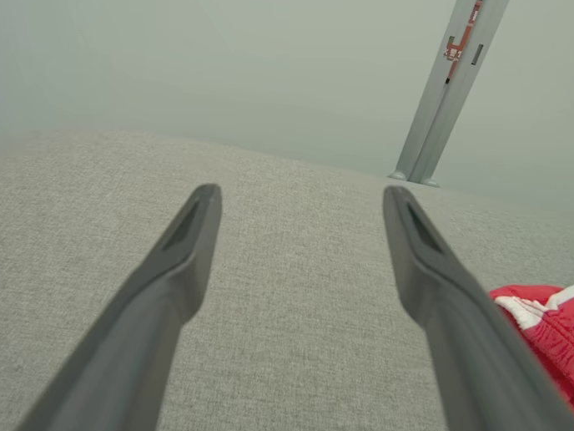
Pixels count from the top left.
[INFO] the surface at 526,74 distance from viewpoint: 26.2 in
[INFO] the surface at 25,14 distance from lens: 26.5 in
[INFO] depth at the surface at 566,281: 13.8 in
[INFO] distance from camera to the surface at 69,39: 27.3 in
